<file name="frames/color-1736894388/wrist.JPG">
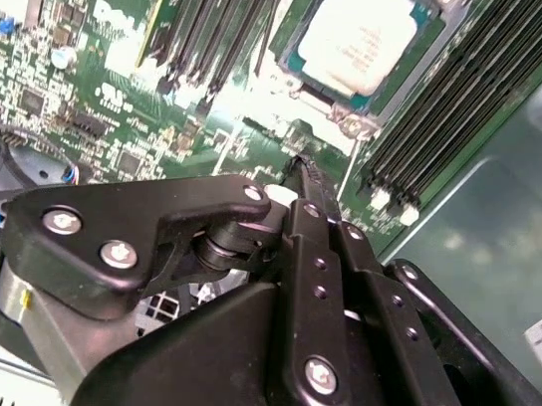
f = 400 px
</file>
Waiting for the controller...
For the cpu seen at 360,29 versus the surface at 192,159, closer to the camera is the cpu seen at 360,29.
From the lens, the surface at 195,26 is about 7 inches away.
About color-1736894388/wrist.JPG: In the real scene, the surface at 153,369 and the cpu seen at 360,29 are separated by 7 inches, point to point.
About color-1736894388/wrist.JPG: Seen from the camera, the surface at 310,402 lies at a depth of 2 inches.
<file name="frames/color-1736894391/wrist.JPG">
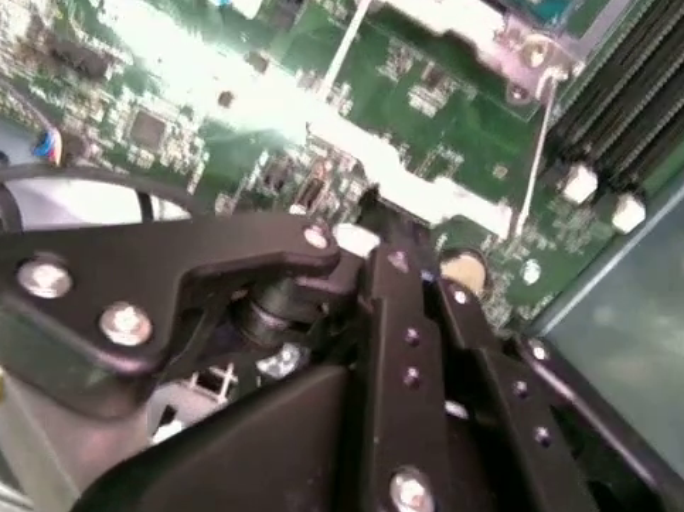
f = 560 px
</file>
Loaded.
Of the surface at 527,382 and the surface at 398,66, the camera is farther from the surface at 398,66.
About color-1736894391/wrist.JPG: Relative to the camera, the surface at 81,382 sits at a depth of 3 inches.
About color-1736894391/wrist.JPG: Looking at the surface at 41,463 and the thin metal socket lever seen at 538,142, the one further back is the thin metal socket lever seen at 538,142.
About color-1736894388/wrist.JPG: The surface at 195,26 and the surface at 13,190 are 6 inches apart.
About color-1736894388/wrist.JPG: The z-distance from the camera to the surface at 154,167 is 9 inches.
